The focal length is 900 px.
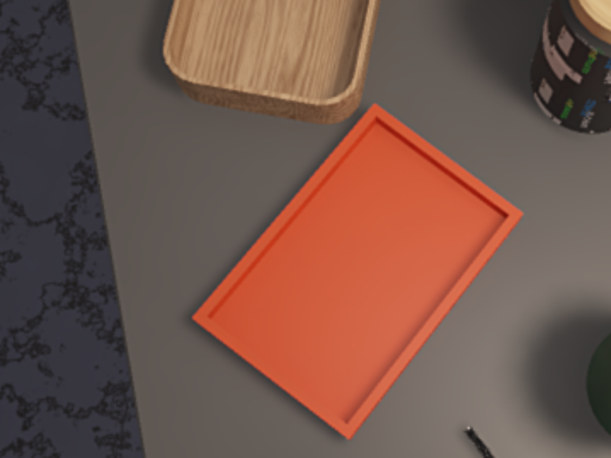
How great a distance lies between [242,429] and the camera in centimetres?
48.8

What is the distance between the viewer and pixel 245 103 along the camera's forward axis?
526 mm

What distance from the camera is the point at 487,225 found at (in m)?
0.503

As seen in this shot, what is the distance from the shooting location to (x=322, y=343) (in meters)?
0.494

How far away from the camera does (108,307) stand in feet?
4.171
